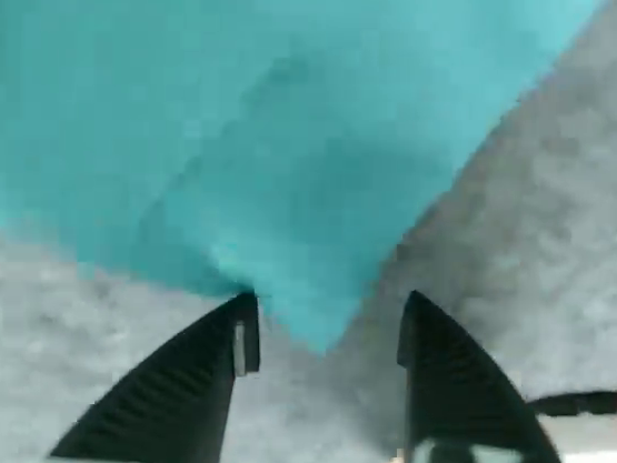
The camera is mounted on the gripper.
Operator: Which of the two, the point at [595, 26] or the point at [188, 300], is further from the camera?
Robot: point at [188, 300]
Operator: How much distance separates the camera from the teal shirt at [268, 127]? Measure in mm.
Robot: 105
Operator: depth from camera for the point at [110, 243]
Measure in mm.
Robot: 113
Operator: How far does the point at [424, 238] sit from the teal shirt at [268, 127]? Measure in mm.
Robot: 48
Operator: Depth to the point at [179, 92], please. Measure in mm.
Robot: 99
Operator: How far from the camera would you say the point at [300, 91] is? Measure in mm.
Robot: 102
